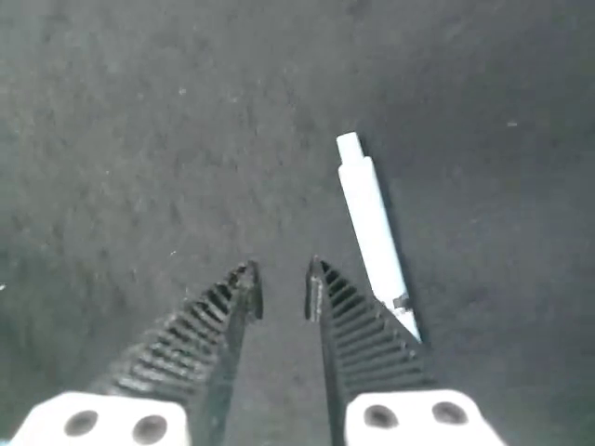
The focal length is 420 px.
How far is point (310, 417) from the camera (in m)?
0.186
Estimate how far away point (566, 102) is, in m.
0.146
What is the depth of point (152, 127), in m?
0.168
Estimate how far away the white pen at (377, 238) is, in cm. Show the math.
Actual span ≈ 1.4 cm
Edges: (358, 244), (392, 235)
Span in the image = √((392 − 358)² + (244 − 235)²) = 35 px
Depth = focal length × actual span ÷ span in the image = 420 × 1.4 ÷ 35 = 16.8 cm
